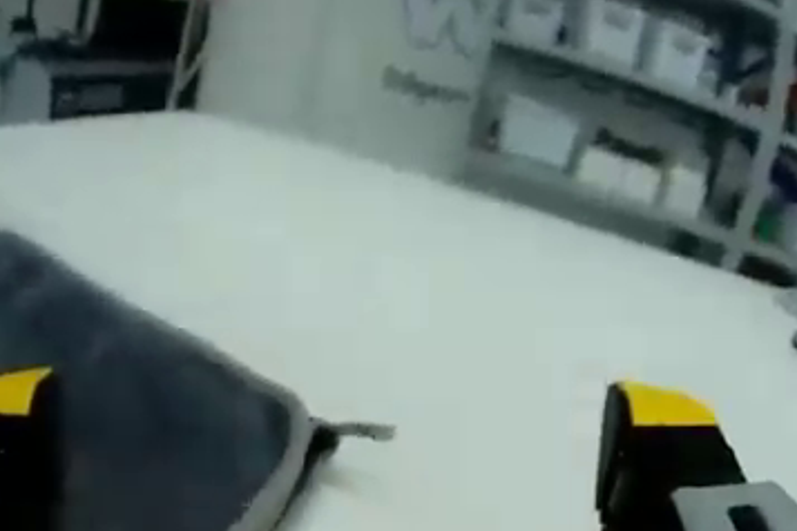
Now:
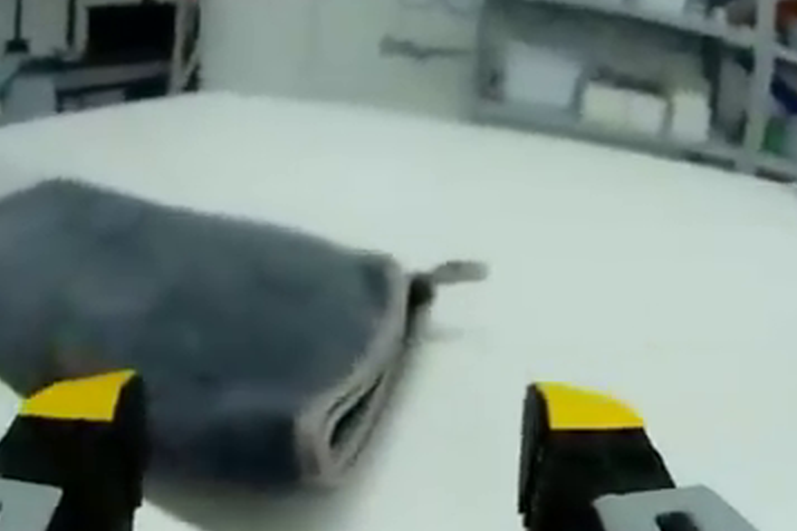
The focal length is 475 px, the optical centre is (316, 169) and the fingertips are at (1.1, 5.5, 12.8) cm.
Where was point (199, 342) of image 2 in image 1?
[85, 470]
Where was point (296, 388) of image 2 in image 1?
out of view
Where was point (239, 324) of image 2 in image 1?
[127, 458]
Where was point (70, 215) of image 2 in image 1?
[4, 285]
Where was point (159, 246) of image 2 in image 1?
[80, 343]
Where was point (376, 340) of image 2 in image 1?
[257, 499]
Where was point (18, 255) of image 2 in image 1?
out of view
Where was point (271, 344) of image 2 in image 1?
[148, 490]
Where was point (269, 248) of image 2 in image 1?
[180, 367]
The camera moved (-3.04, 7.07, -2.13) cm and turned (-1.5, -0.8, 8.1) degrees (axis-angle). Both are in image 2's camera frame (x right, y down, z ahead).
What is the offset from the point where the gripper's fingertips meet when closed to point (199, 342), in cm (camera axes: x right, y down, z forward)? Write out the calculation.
In image 1: (85, 470)
Lens distortion: too large to triangulate
Depth by eye: about 18.1 cm
Right of the camera: about -4.8 cm
Down from the camera: about 7.1 cm
Offset = (right, down, depth) - fingertips = (-4.8, 7.1, 18.1) - (1.1, 5.5, 12.8) = (-5.9, 1.6, 5.3) cm
Would the fingertips close on that exact spot? no
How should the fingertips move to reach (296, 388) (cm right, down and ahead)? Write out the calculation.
In image 1: out of view, so can't triangulate
Depth by eye: about 15.3 cm
Right of the camera: about -0.7 cm
Down from the camera: about 7.7 cm
Offset = (right, down, depth) - fingertips = (-0.7, 7.7, 15.3) - (1.1, 5.5, 12.8) = (-1.8, 2.2, 2.5) cm
Would the fingertips close on that exact spot? no
